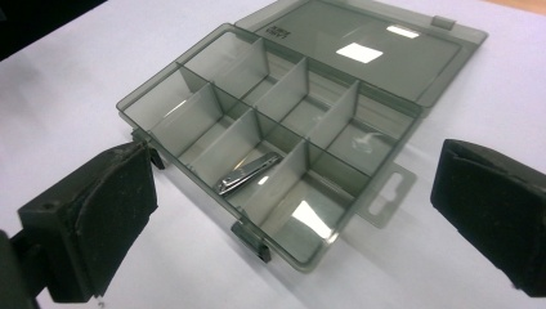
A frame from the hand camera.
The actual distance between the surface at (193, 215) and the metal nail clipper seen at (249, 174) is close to 5cm.
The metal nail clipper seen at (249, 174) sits 22cm from the camera.
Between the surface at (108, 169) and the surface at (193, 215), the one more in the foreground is the surface at (108, 169).
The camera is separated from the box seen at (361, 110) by 24cm.
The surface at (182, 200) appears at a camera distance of 22cm.
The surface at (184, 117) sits 22cm from the camera.
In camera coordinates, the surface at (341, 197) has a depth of 20cm.
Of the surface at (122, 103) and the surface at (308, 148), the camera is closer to the surface at (308, 148).
